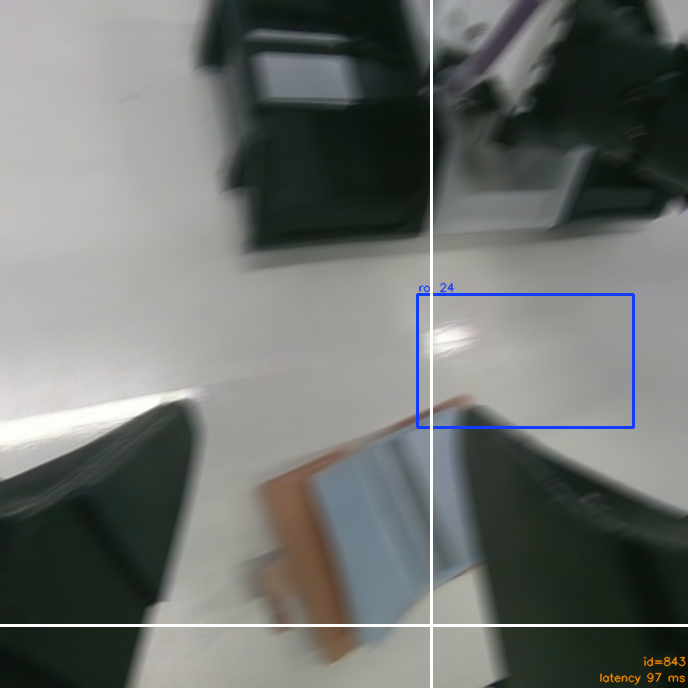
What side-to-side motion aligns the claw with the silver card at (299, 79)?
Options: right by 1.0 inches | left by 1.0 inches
left by 1.0 inches
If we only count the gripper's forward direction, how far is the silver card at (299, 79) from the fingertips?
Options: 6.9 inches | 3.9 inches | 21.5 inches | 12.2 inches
12.2 inches
